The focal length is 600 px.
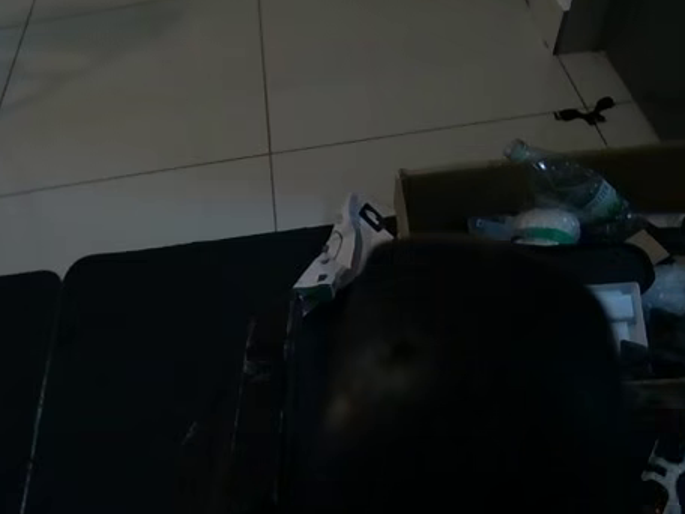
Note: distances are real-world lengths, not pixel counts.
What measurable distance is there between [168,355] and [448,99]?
1.898 ft

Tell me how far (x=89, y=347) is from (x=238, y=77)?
0.534 m

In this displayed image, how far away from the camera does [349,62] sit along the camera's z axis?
1.023 meters

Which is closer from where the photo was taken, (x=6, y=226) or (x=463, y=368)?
(x=463, y=368)

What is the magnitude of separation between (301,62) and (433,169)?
0.483m

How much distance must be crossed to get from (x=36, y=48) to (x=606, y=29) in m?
1.039

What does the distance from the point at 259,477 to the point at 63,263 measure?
850 millimetres

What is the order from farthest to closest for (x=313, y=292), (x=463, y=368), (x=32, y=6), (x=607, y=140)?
(x=32, y=6) → (x=607, y=140) → (x=313, y=292) → (x=463, y=368)

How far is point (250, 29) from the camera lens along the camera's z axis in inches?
43.50

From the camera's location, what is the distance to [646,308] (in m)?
0.594

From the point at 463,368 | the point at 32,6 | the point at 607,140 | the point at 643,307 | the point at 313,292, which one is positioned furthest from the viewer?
the point at 32,6

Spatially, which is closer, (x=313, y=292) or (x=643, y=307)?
(x=643, y=307)

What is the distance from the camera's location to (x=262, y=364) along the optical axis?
93mm

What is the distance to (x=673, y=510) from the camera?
0.581 m

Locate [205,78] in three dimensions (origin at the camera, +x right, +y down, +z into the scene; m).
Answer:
(-0.241, -0.312, 1.035)

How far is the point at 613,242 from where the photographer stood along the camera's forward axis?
0.614 meters

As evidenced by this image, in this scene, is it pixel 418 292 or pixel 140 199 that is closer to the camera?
pixel 418 292

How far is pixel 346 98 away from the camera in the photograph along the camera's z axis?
973mm

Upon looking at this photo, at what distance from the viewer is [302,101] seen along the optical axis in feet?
3.214

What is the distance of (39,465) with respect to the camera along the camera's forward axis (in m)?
0.653

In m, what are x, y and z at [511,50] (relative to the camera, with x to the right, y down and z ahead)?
(0.286, -0.349, 1.009)

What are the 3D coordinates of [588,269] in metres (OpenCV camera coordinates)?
(0.239, 0.013, 0.589)

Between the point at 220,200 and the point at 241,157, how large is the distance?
8.8cm
